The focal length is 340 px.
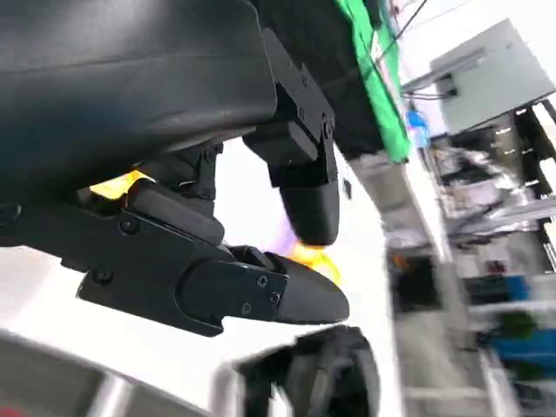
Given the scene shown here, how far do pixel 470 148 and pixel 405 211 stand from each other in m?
1.183

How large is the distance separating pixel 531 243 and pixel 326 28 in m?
4.327

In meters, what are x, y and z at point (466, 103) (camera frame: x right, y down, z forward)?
(0.703, -0.408, 1.302)

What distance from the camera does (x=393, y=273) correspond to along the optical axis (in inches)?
95.64

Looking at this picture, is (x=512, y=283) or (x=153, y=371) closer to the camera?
(x=153, y=371)

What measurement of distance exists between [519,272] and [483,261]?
436 millimetres

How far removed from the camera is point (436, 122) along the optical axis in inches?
81.78

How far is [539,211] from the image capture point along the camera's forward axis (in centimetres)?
193.8

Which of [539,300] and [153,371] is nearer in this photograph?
[153,371]

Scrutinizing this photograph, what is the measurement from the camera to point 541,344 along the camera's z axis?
148.90 inches

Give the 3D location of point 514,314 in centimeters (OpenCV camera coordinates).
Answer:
(270.0, 122.9, 393.6)

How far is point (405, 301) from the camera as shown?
2341 millimetres

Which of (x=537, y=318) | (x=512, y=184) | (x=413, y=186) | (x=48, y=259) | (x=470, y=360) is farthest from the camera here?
(x=537, y=318)

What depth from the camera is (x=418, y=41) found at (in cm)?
183.1

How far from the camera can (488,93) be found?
125.4 centimetres

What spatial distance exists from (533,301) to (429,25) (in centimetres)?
359.1

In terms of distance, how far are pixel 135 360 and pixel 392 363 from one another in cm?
56.8

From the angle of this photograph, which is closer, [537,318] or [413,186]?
[413,186]

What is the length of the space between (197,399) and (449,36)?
210.5cm

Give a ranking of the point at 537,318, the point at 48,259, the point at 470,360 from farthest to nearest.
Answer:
the point at 537,318 → the point at 470,360 → the point at 48,259

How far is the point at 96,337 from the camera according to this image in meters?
0.211

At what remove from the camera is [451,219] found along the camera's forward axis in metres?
2.265

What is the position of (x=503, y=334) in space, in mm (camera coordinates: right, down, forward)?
(2590, 1475, 3969)
